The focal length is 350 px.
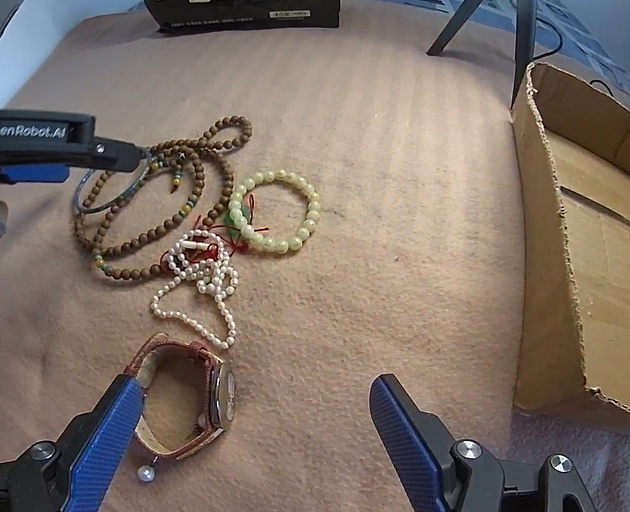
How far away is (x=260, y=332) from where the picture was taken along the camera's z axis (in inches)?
7.01

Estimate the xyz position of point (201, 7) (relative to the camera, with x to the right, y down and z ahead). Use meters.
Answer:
(-0.120, -0.305, 0.332)

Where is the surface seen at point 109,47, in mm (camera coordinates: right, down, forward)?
(-277, -312, 377)

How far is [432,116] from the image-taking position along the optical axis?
266 mm

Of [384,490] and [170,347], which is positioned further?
[170,347]

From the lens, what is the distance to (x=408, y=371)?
167 mm

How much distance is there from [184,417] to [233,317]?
59 mm

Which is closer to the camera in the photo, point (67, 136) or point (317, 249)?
point (67, 136)

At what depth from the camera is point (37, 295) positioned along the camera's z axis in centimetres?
19.0

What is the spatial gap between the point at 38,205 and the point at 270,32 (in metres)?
0.31

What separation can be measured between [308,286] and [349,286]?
22mm

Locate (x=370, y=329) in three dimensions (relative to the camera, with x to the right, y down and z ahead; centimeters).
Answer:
(2.9, 3.7, 17.8)

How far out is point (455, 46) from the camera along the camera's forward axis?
0.34 m

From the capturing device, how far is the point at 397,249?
20.2cm

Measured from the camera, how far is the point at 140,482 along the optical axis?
13.7 centimetres

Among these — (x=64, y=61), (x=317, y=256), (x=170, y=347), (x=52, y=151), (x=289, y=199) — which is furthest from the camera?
(x=64, y=61)

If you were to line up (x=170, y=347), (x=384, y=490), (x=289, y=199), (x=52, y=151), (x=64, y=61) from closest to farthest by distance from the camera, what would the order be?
(x=52, y=151), (x=384, y=490), (x=170, y=347), (x=289, y=199), (x=64, y=61)

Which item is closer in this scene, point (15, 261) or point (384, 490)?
point (384, 490)

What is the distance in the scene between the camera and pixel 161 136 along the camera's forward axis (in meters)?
0.26

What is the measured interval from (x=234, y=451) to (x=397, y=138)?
0.762 feet

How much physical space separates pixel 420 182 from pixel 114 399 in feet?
0.70

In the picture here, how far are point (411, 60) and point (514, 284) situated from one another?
0.813 ft

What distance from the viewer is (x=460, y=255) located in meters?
0.20
